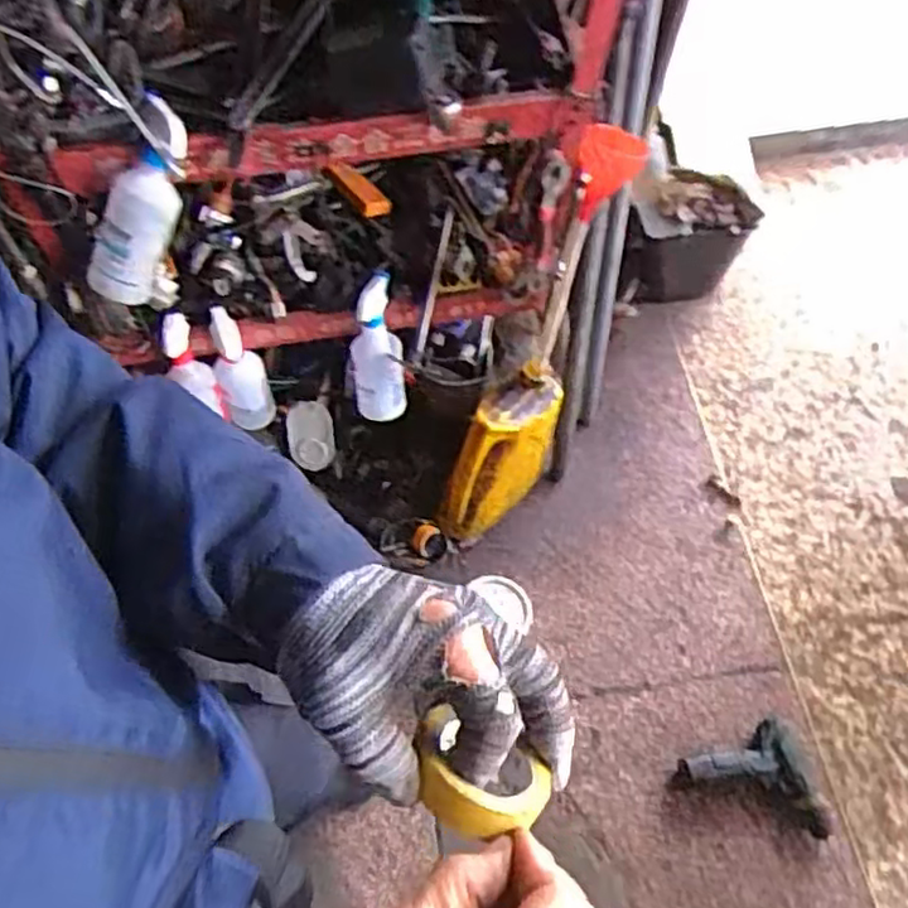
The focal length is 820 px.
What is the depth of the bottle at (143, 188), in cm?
89.7
